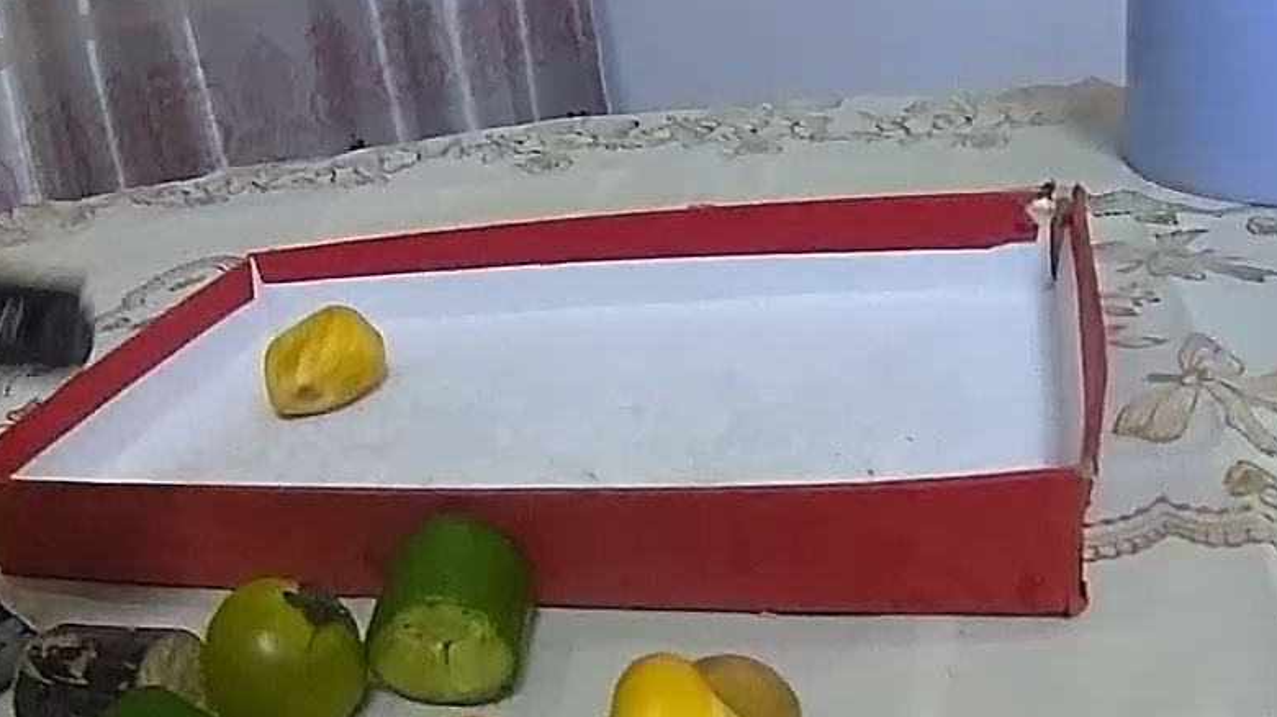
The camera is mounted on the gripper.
**Question:** I'd like to know the width of the green cut fruit near (454, 611). Measure in centimetres.
**Answer:** 3.1

**Question:** Where along the depth axis is the green cut fruit near (454, 611), counting from the camera, in centimetres?
**Answer:** 24.1

**Question:** How far back from the lens is the shallow red box near (735, 405), in centimetres?
**Answer:** 36.1

